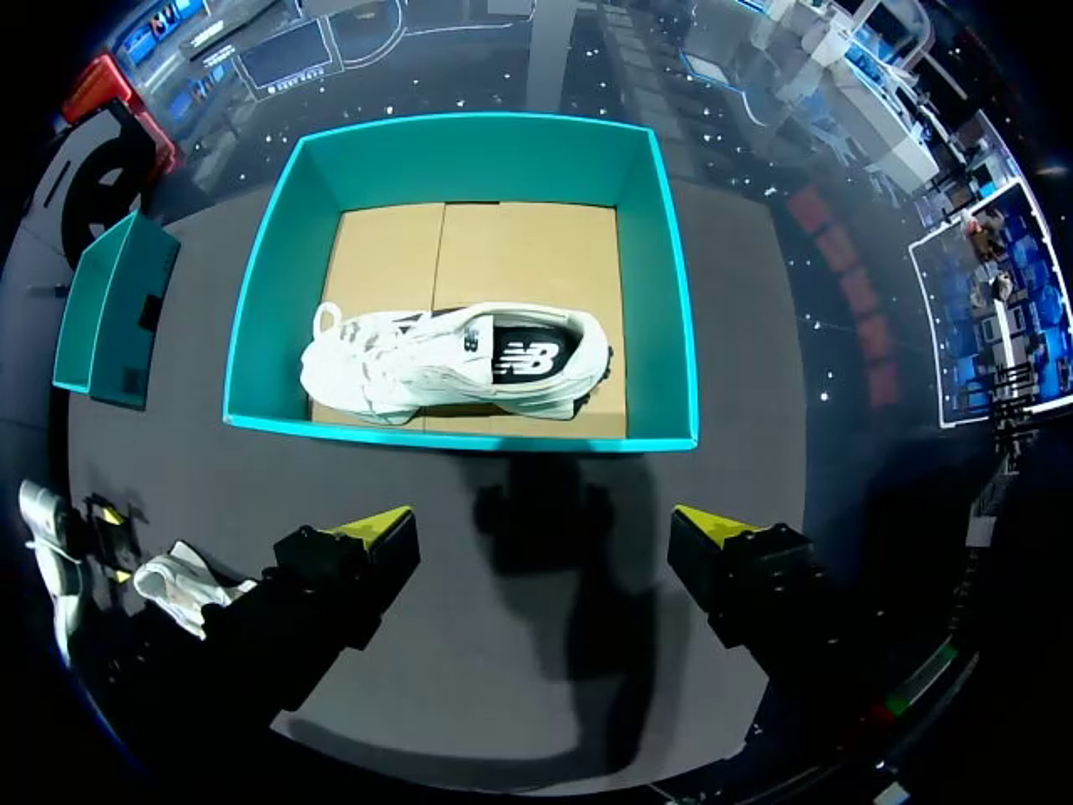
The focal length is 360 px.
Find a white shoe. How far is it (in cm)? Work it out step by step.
Position in the image: (455, 356)
Edges: (456, 309), (457, 405)
Span in the image = √((457 − 456)² + (405 − 309)²) = 96 px
Physical span ≈ 7.4 cm
Depth = focal length × physical span / span in the image = 360 × 7.4 / 96 = 27.8 cm
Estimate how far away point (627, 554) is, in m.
0.349
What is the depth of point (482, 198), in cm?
38.1
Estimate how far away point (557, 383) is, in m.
0.260
